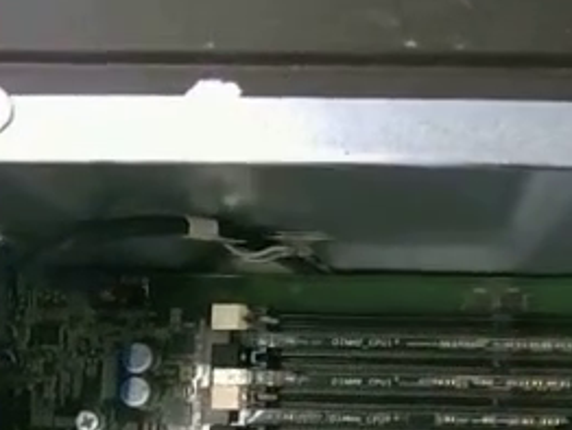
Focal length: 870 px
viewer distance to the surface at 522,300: 22cm.
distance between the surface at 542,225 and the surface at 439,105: 10cm.
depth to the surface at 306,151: 9cm.
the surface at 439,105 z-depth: 9cm.
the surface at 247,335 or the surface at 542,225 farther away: The surface at 247,335.
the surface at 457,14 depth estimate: 9cm.
